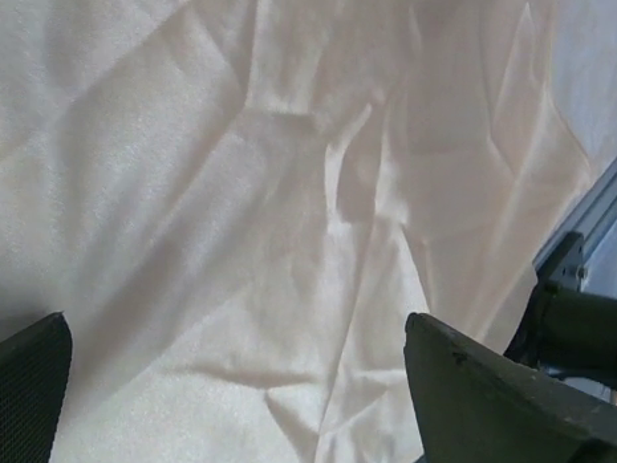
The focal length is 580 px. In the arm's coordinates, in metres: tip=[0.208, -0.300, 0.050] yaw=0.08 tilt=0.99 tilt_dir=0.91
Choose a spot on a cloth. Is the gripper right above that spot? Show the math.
Cloth: at (218, 142)
Going straight down, the gripper lands at: (147, 300)
Offset right in the image ≈ 0.028 m
Offset up in the image ≈ 0.048 m
Image right, in the arm's axes = (cos(yaw), sin(yaw)) = (cos(0.08), sin(0.08)) = (0.997, 0.080)
Image up, in the arm's axes = (-sin(yaw), cos(yaw)) = (-0.080, 0.997)
Move = offset right * image right + offset up * image up = 0.028 * (0.997, 0.080) + 0.048 * (-0.080, 0.997) = (0.024, 0.050) m
Goal = tip + move = (0.208, -0.300) + (0.024, 0.050) = (0.232, -0.250) m
Distance to move = sqrt(0.024^2 + 0.050^2) = 0.055 m
Lined up (within 0.02 m)? 0.055 >= 0.02, so no
